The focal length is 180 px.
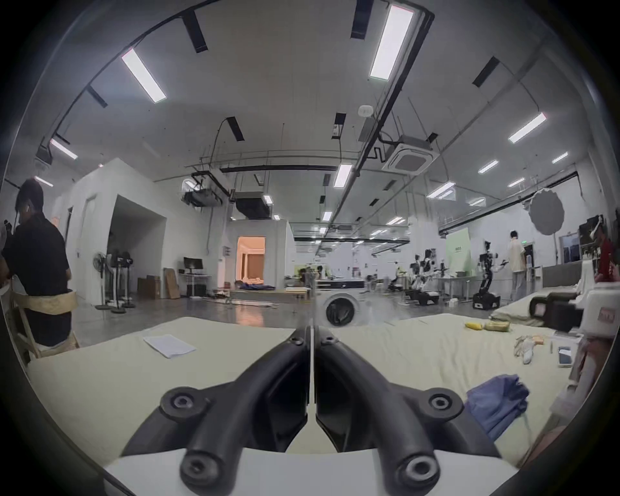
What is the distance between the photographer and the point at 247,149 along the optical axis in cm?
590.7

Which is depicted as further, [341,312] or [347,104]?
[347,104]

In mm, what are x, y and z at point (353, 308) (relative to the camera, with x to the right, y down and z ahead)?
(515, 713, 2070)

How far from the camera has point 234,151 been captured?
5.945 metres

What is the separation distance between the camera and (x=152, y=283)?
146.07 inches

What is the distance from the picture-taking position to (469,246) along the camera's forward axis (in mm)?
3936

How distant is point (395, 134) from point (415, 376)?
6.472 m

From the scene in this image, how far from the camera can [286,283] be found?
6.702 meters

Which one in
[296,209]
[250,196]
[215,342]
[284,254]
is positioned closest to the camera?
[215,342]

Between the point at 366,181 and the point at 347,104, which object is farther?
the point at 366,181

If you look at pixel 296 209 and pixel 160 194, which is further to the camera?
pixel 296 209

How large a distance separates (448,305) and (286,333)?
4.711m

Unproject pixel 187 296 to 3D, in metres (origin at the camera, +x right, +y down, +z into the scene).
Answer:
(-4.007, 1.564, 4.947)

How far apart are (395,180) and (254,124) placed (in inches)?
261.57

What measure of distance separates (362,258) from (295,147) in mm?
5618

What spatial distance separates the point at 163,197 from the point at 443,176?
11109 mm

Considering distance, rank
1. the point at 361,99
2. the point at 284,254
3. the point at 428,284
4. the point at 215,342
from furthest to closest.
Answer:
the point at 284,254, the point at 428,284, the point at 361,99, the point at 215,342

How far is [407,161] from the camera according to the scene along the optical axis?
133.55 inches

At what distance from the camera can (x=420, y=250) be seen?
6523mm

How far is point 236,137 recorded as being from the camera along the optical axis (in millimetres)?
5152

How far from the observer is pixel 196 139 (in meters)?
4.906

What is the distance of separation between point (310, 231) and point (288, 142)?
4.642 meters

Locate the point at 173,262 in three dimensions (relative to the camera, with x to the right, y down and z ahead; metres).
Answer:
(-4.186, 0.415, 4.564)
